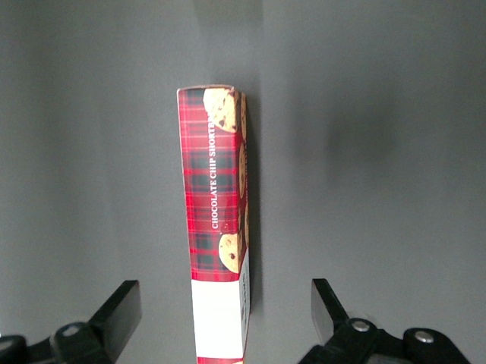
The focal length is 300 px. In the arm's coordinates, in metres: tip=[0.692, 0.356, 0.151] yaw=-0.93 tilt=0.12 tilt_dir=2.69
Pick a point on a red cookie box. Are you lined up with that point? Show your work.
Red cookie box: pixel (214, 183)
Going straight down, the gripper lands at: (237, 236)
Offset right in the picture ≈ -0.016 m
Offset up in the picture ≈ 0.042 m
Picture right, in the arm's axes = (cos(yaw), sin(yaw)) = (cos(-0.93), sin(-0.93)) = (0.598, -0.802)
Picture up, in the arm's axes = (-sin(yaw), cos(yaw)) = (0.802, 0.598)
Move = offset right · picture right + offset up · picture up = -0.016 · (0.598, -0.802) + 0.042 · (0.802, 0.598) = (0.024, 0.038) m
New position = tip + move = (0.692, 0.356) + (0.024, 0.038) = (0.716, 0.394) m
Length of the move = √(0.024² + 0.038²) = 0.045 m
Lined up (within 0.02 m)? 0.045 ≥ 0.02, so no
